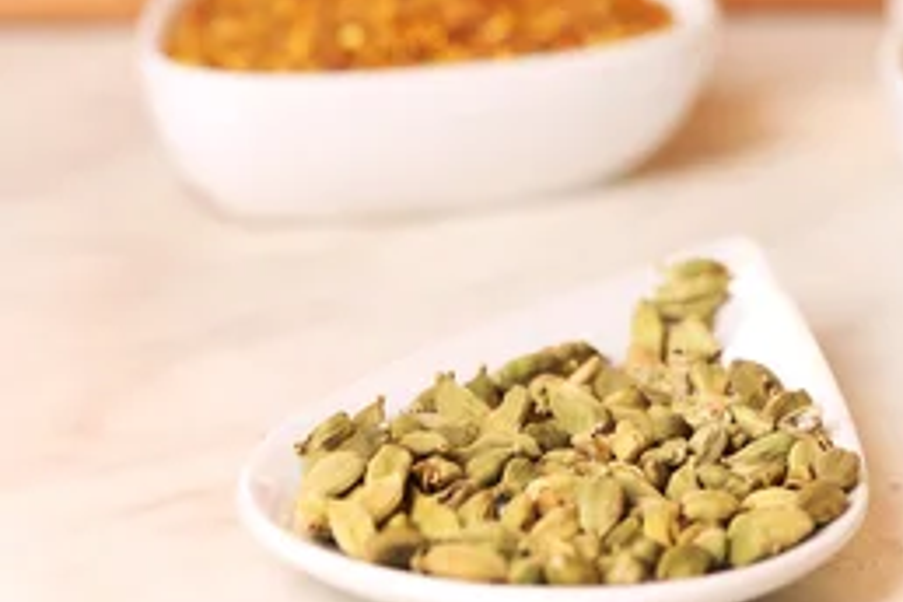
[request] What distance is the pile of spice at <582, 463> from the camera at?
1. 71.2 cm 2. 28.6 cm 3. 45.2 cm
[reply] 1
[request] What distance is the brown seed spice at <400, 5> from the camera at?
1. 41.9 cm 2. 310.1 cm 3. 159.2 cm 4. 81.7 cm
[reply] 4
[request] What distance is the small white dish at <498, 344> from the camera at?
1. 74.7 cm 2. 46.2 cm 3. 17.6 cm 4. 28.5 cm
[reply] 1
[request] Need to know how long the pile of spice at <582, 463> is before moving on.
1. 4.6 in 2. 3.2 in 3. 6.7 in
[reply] 2
